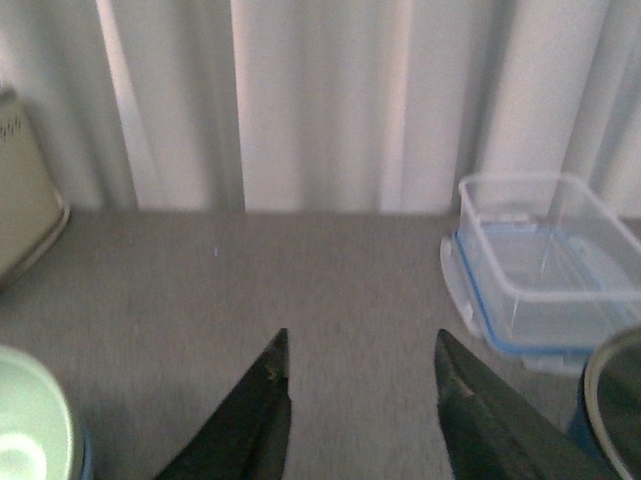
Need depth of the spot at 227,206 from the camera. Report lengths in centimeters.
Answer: Approximately 65.5 centimetres
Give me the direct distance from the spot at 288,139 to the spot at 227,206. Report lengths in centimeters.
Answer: Approximately 14.6 centimetres
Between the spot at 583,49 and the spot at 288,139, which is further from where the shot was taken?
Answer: The spot at 288,139
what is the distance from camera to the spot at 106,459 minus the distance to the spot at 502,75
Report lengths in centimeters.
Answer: Approximately -19.3 centimetres
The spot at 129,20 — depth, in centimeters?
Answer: Approximately 48.5 centimetres
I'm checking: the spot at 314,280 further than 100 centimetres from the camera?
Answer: Nope
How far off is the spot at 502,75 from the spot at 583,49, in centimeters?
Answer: Approximately 8.2 centimetres
